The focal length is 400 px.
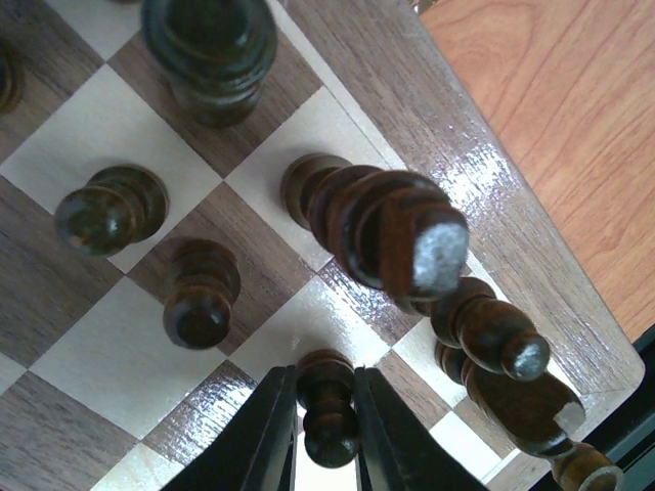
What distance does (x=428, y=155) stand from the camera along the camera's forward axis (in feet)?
0.312

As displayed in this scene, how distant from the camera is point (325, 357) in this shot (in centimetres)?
10.2

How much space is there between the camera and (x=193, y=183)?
85mm

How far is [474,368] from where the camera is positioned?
9.5 cm

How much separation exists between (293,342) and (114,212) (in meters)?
0.055

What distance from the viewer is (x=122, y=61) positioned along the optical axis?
0.076 m

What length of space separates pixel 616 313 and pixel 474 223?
0.100 meters

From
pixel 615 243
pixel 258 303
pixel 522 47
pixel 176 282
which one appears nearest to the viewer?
pixel 176 282

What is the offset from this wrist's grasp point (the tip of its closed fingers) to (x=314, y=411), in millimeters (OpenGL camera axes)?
(-3, 0, 11)

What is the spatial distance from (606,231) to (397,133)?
0.103 m

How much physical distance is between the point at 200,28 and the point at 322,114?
2.04 inches

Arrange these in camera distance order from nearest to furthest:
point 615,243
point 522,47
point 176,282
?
point 176,282 → point 522,47 → point 615,243

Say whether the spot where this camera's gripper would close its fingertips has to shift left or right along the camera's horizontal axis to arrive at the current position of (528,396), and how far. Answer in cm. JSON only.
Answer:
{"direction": "right", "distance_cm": 4.2}

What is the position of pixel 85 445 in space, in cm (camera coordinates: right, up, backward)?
(-5.6, -4.7, -9.4)

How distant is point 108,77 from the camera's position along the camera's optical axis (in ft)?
0.249

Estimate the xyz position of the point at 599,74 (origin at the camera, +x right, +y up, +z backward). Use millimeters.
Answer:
(88, 56, -127)

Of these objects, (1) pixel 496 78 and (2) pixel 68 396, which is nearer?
(2) pixel 68 396

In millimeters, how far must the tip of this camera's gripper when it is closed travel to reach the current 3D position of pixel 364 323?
19

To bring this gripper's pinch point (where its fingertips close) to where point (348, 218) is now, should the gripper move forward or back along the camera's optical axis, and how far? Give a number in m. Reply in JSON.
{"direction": "back", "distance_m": 0.048}

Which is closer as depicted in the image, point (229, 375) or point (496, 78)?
point (229, 375)

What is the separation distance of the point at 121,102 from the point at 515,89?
110mm

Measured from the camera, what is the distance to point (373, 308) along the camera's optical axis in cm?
10.2

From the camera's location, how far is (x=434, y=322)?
8.1 centimetres

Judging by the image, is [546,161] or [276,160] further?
[546,161]

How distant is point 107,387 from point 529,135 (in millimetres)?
139

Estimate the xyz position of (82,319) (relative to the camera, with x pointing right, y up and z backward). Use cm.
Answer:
(-5.2, -1.6, -8.6)

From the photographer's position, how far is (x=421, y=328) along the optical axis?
0.353ft
